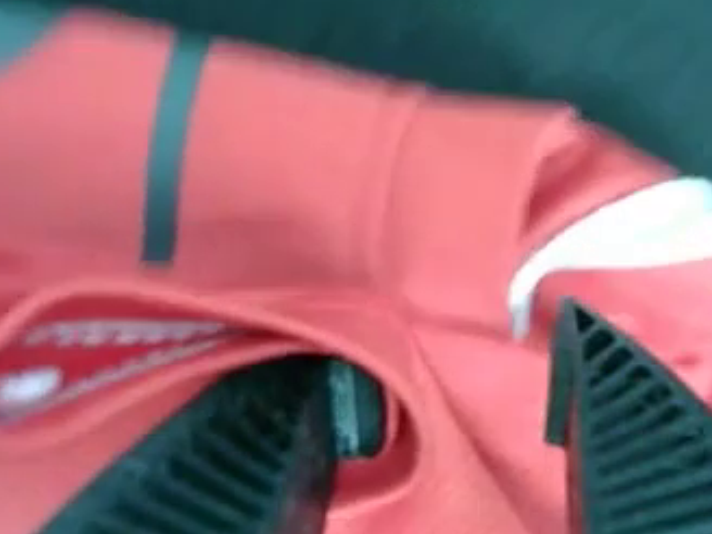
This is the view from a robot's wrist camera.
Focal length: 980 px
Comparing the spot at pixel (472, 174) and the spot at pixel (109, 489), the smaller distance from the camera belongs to the spot at pixel (109, 489).
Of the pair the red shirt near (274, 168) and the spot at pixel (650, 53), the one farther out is the spot at pixel (650, 53).
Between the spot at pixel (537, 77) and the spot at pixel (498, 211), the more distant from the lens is the spot at pixel (537, 77).
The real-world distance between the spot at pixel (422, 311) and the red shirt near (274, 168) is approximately 27 mm.
